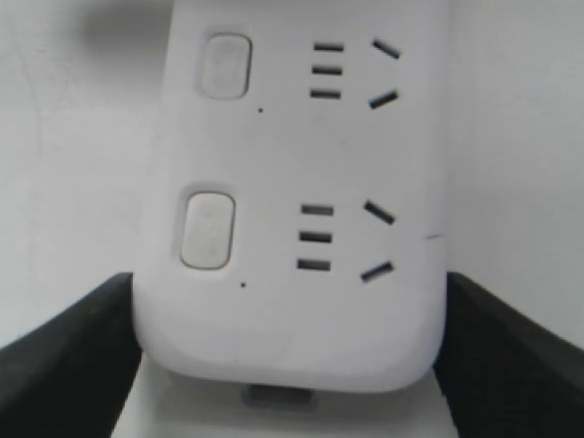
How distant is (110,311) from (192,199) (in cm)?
2.9

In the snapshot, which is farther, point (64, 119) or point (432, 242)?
point (64, 119)

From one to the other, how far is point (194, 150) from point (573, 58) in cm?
12.2

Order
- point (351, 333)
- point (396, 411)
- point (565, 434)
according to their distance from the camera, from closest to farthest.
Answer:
point (565, 434), point (351, 333), point (396, 411)

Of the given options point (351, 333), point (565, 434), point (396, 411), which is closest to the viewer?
point (565, 434)

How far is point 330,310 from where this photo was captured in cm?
10.4

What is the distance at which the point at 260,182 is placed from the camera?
109mm

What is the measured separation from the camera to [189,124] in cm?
11.3

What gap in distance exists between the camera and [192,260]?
107 mm

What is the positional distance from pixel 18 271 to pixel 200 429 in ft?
0.222

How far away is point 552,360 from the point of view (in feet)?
0.263

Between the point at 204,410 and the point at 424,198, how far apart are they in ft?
0.261

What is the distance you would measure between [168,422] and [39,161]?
0.277 ft

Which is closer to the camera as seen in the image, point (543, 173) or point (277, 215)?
point (277, 215)

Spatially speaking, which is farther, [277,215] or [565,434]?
[277,215]

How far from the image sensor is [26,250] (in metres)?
0.142

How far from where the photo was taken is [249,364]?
10.2cm

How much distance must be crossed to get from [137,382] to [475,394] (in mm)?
85

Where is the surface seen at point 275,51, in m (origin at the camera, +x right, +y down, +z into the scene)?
(-0.004, -0.041, 0.117)

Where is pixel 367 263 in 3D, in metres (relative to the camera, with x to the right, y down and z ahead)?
(0.016, 0.010, 0.106)

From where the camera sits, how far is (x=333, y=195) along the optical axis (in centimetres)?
10.8

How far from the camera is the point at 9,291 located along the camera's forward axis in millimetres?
140

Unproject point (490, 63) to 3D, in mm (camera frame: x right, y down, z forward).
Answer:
(62, -49, 153)
